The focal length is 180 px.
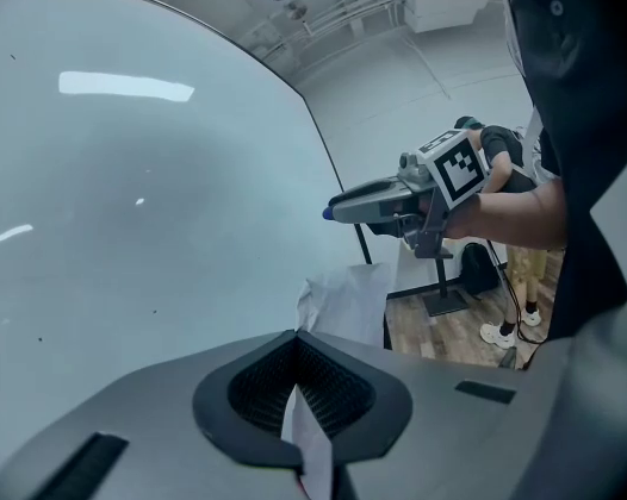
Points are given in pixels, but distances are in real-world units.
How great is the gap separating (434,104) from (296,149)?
2.263 meters

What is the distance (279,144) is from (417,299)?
7.231 feet

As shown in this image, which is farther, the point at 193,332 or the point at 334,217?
the point at 334,217

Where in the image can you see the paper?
(311, 442)

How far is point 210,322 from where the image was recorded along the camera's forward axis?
141 millimetres

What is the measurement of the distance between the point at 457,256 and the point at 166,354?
2.510 meters

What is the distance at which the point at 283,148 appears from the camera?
1.092 ft

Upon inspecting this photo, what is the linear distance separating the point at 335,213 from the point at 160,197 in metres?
0.192

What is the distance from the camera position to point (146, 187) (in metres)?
0.109

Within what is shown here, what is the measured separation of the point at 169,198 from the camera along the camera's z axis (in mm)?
127

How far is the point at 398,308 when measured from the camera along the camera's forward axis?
194.1cm

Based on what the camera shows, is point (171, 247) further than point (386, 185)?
No

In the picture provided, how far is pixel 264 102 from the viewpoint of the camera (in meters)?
0.313

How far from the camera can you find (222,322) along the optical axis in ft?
0.494

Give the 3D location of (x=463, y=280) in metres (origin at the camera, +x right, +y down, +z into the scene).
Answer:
(1.759, 0.364, 1.831)

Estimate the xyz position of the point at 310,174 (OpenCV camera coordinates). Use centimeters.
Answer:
(-0.5, -18.8, 42.8)

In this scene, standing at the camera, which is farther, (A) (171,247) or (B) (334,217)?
(B) (334,217)

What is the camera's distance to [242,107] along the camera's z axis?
0.798 ft
